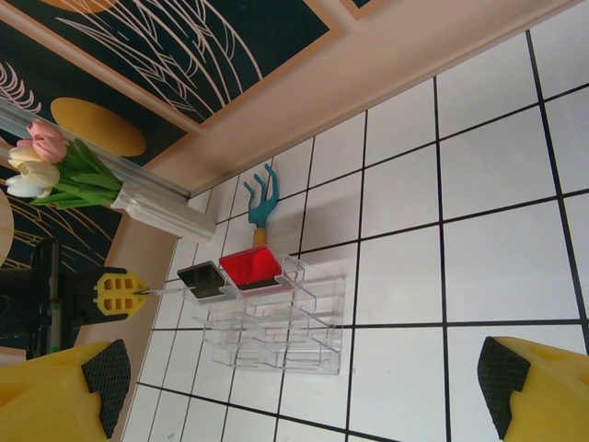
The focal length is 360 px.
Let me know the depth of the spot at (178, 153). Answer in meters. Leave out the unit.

0.751

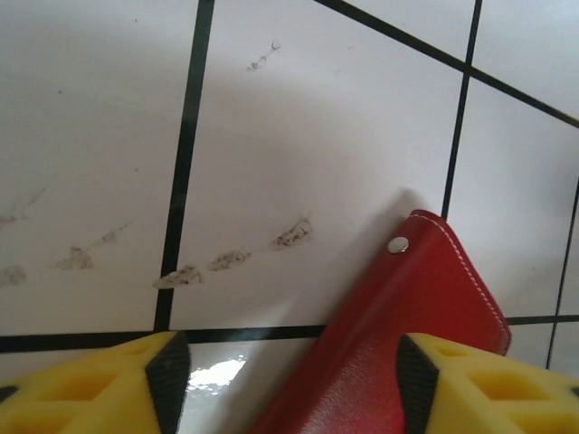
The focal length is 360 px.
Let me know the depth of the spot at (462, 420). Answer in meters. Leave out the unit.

0.060

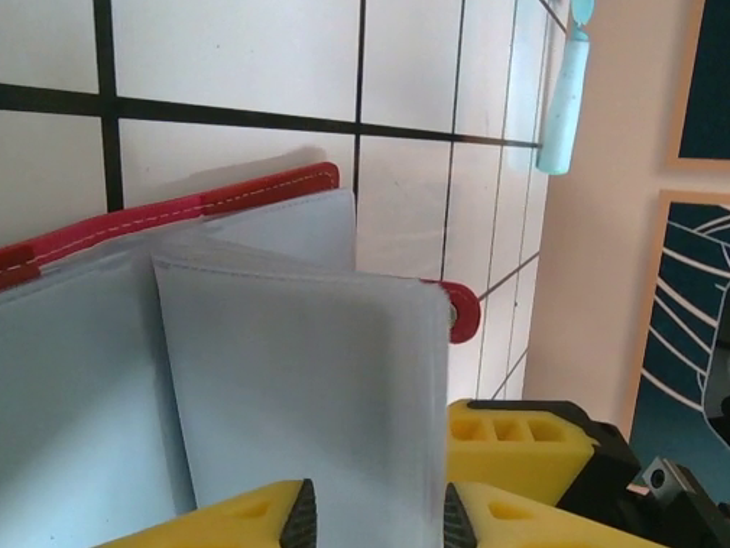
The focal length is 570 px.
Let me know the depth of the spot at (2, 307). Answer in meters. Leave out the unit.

0.087

